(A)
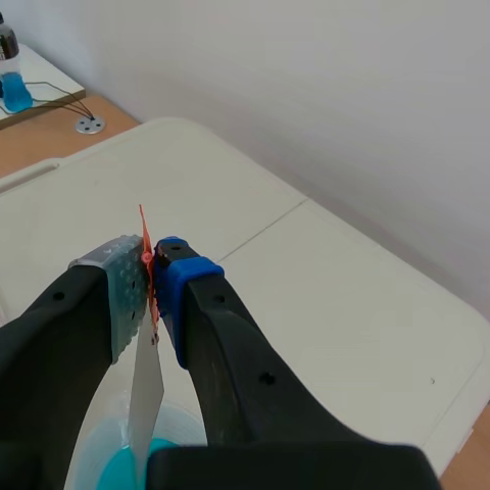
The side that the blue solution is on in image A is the left.
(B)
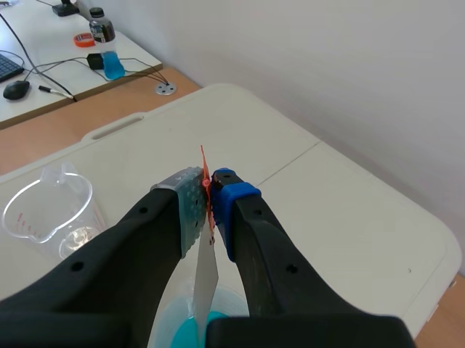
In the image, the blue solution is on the left.
